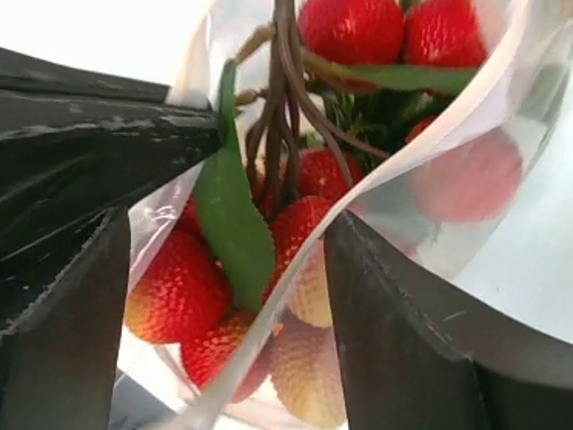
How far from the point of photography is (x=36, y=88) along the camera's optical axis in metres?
0.126

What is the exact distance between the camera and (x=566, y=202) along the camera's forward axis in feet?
1.219

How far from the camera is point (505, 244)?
37.3 centimetres

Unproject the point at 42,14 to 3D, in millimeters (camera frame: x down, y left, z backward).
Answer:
(-190, 231, -551)

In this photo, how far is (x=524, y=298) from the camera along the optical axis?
0.361m

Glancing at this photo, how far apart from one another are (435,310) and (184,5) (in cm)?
46.7

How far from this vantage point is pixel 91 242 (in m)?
0.122

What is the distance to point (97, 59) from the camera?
51.7 centimetres

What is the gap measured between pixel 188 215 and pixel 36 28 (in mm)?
462

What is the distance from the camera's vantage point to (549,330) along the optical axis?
13.86 inches

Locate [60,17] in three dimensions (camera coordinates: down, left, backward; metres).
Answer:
(-0.183, 0.209, -0.543)

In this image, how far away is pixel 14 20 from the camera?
56.1 centimetres

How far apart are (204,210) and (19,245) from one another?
0.056 metres
